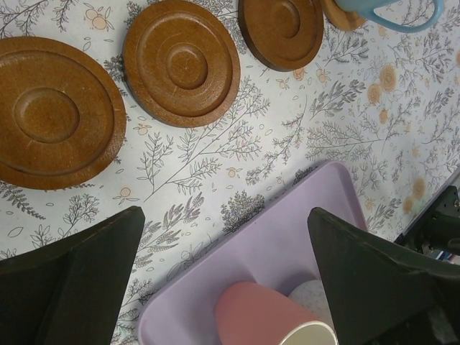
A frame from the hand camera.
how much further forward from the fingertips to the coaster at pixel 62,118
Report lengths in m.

I'd say 0.088 m.

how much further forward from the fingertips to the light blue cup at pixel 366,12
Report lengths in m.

I'd say 0.273 m.

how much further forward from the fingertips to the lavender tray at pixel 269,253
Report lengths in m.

I'd say 0.058 m.

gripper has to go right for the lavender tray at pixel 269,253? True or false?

true

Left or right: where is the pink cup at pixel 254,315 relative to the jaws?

The answer is right.

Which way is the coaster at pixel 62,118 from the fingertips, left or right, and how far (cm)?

Roughly 12.5 cm left.

